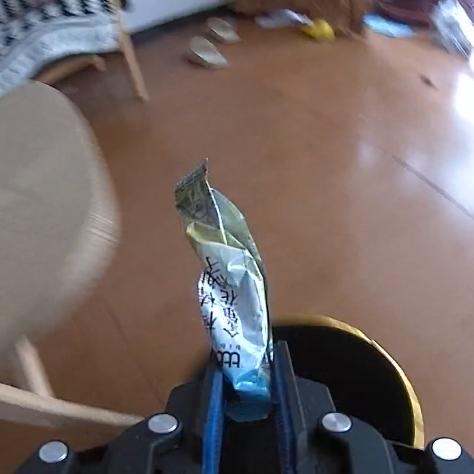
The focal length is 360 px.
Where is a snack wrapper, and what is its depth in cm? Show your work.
Location: (232, 281)
Edges: (197, 299), (265, 283)
Size in the image = sqrt((265 - 197)^2 + (299 - 283)^2) = 70 px
Actual size: about 2.2 cm
Depth = focal length * actual size / size in the image = 360 * 2.2 / 70 = 11.3 cm
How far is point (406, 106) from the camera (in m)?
1.021
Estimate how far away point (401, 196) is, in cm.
78.8
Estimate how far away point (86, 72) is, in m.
1.512
